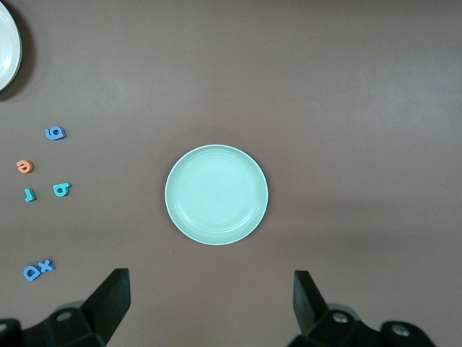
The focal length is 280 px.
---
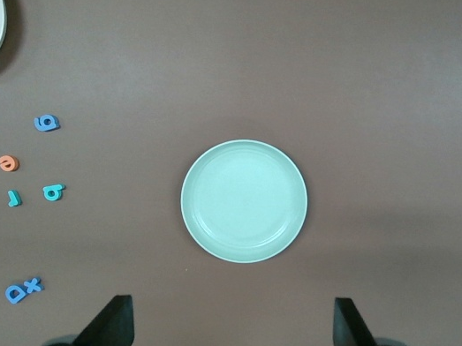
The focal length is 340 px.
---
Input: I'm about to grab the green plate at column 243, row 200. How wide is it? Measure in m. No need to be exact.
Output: 0.20 metres
